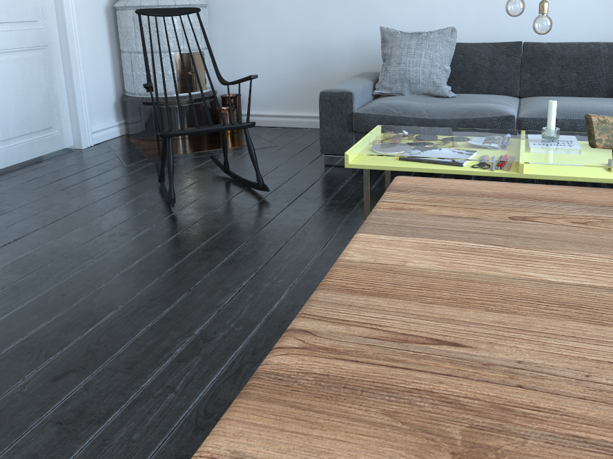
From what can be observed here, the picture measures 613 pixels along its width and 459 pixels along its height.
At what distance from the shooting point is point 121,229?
2.90 meters

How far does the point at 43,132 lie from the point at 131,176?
3.19ft

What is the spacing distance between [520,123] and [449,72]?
78 centimetres

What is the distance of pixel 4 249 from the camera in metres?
2.71

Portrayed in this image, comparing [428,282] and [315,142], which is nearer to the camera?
[428,282]

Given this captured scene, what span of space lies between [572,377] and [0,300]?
2202 mm

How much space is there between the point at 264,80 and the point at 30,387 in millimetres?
3690

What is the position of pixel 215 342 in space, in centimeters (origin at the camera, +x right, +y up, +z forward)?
(-28, -35, 193)

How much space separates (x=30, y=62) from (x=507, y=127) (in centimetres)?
313

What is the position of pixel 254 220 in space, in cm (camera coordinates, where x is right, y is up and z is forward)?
(-25, 5, 295)

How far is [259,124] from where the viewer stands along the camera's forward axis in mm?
5141

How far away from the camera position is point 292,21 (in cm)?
475

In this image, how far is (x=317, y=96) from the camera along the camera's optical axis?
4.90 meters

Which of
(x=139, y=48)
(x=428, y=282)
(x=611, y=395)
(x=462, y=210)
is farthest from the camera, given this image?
(x=139, y=48)

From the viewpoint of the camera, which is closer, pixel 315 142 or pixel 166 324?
pixel 166 324

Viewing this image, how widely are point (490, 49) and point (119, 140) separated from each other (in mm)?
2876

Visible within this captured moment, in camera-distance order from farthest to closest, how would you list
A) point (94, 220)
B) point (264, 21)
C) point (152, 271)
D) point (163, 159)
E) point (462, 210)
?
point (264, 21)
point (163, 159)
point (94, 220)
point (152, 271)
point (462, 210)

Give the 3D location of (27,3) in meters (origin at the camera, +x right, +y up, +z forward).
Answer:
(-1.87, 1.51, 3.97)

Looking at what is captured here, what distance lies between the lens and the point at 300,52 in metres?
4.82

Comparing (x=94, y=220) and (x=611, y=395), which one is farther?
(x=94, y=220)

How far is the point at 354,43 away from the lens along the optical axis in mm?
4648

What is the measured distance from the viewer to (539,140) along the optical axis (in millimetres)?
10036

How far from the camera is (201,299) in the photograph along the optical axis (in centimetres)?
220
